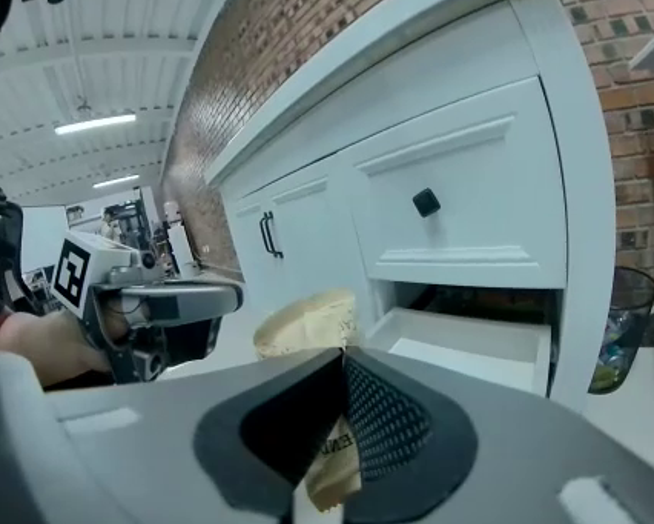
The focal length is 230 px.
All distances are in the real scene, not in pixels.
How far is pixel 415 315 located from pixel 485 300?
43.7 cm

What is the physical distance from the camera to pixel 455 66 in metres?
0.18

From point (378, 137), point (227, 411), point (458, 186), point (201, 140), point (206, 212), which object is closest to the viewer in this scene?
point (227, 411)

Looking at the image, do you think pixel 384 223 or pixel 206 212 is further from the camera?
pixel 206 212

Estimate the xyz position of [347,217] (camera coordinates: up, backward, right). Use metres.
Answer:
(0.075, -0.384, 0.035)

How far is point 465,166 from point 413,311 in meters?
0.26

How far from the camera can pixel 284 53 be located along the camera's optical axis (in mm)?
915

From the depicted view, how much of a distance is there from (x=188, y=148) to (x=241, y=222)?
2.81m

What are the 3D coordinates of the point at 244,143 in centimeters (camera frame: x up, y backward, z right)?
(27.2, -48.8, -19.6)

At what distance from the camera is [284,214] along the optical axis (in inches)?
21.00

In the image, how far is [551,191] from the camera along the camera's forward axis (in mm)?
160

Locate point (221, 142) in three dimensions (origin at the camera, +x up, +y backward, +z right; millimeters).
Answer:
(1020, -1777, -932)

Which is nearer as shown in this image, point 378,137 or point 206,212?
point 378,137

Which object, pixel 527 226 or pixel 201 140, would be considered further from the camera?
pixel 201 140

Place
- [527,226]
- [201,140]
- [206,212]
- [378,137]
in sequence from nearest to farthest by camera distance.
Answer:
[527,226], [378,137], [201,140], [206,212]

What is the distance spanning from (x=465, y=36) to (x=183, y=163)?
12.889 feet

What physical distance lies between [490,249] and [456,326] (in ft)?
0.51

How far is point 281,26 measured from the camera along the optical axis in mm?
858

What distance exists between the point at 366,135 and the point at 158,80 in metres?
3.79

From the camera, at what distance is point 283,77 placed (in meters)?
0.99

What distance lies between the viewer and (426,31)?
174 millimetres

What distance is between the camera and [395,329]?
402 mm

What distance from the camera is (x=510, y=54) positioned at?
133mm
